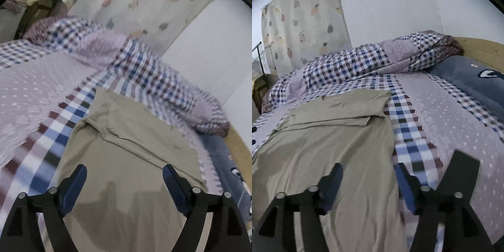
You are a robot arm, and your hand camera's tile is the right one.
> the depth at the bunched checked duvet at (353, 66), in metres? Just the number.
0.753
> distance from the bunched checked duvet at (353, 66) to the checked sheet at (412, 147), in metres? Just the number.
0.726
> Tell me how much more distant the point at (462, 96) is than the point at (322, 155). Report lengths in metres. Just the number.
0.211
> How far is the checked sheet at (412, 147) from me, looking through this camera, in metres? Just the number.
0.260
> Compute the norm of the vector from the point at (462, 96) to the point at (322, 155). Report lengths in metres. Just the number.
0.638
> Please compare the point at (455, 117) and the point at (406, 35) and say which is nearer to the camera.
point at (455, 117)
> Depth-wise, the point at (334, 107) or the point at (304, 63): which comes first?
point at (334, 107)
